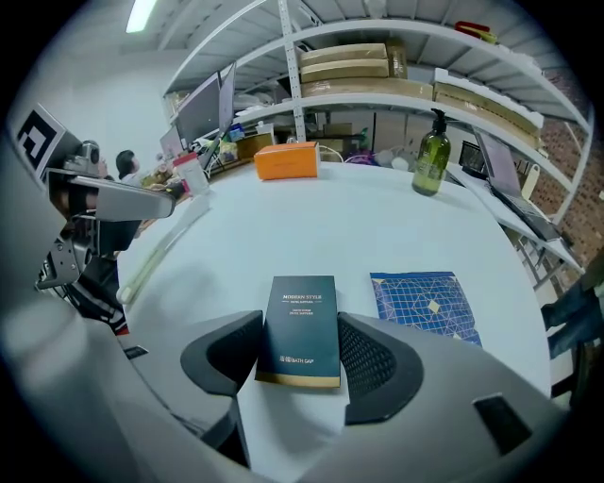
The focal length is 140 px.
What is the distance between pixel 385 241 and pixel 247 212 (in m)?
0.218

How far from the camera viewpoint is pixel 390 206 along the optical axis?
0.680 feet

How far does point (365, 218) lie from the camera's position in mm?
190

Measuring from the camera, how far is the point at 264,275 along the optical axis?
0.143m

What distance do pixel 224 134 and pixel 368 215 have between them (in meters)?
0.691

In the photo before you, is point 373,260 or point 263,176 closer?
point 373,260

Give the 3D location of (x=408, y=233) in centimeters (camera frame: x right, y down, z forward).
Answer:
(14.6, -1.6, 15.9)

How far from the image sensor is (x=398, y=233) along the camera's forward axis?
0.161 m

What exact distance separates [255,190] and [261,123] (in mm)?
861

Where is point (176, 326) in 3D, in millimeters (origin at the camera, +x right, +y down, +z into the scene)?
(-121, 82, 106)

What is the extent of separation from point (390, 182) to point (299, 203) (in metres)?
0.220

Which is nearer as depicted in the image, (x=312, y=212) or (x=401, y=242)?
(x=401, y=242)

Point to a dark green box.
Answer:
[302, 325]

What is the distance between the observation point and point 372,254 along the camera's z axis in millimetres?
144

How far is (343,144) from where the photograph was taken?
786 millimetres

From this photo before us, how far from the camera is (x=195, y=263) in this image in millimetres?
165

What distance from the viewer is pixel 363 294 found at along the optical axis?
114 mm

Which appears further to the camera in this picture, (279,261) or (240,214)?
(240,214)
